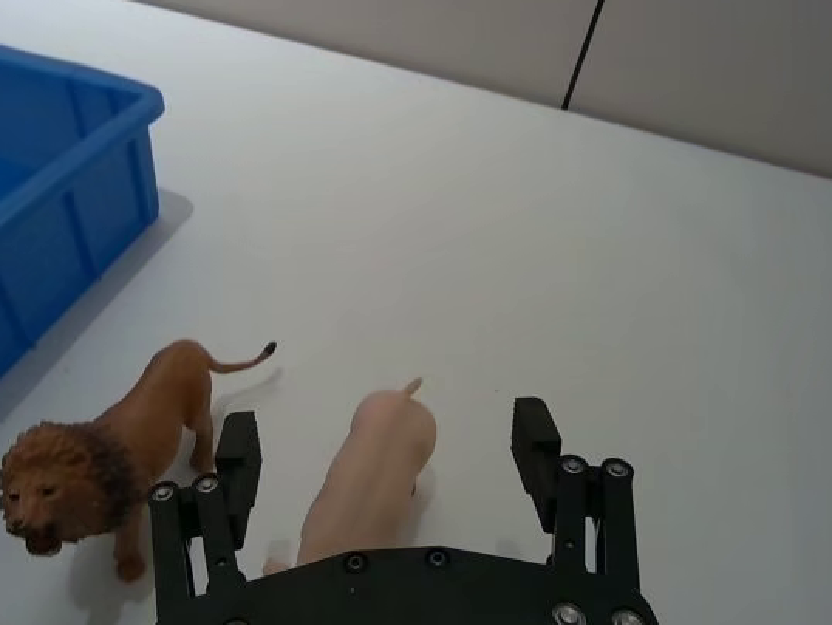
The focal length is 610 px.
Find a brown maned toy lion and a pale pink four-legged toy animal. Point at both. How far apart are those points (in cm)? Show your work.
Brown maned toy lion: pixel (124, 444), depth ~ 17.6 cm
Pale pink four-legged toy animal: pixel (371, 477), depth ~ 18.4 cm
Difference across the image ~ 7.3 cm
Depth difference = 18.4 - 17.6 = 0.8 cm
Total distance = sqrt(difference across the image**2 + depth difference**2) = sqrt(7.3**2 + 0.8**2) = 7.3 cm
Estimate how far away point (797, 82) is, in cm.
42.0
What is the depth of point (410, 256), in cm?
33.5
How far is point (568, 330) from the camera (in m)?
0.307
